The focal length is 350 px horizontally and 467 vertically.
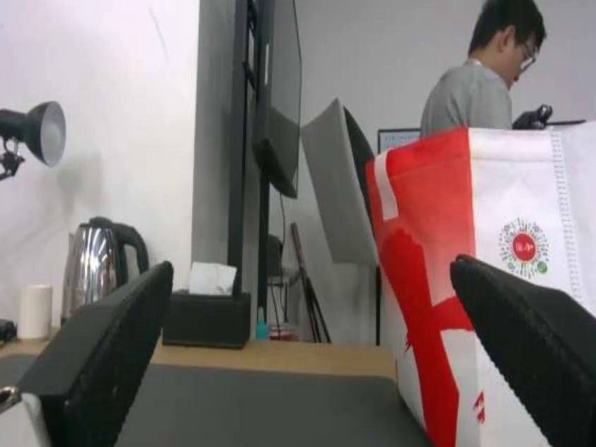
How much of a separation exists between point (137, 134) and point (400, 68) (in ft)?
9.85

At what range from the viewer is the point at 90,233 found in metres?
0.85

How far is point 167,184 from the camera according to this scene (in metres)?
0.98

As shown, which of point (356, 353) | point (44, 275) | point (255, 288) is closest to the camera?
point (356, 353)

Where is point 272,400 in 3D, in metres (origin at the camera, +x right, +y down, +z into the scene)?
(-0.041, 0.219, 0.560)

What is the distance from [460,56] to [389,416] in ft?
11.16

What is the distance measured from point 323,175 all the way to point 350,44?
6.207 feet

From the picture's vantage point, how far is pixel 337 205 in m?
2.06

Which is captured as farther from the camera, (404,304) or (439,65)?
(439,65)

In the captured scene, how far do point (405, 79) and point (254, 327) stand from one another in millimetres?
2714

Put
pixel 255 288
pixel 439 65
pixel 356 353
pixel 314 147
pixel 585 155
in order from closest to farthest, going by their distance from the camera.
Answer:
pixel 585 155 → pixel 356 353 → pixel 255 288 → pixel 314 147 → pixel 439 65

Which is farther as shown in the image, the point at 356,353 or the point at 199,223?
the point at 199,223

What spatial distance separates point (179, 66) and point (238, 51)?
20.8 cm

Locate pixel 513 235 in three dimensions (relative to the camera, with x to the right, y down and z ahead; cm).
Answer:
(21.6, 0.9, 35.2)

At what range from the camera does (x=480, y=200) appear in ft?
1.19

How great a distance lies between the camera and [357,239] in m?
2.02

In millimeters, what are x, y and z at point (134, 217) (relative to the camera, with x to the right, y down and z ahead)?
(-478, -12, 985)

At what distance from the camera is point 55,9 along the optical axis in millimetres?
1040

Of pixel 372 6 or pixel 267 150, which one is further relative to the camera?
pixel 372 6

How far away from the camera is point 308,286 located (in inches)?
123.71

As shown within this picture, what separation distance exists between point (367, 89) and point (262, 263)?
2338 millimetres

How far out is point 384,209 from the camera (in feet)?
1.46

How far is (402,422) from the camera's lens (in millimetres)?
505
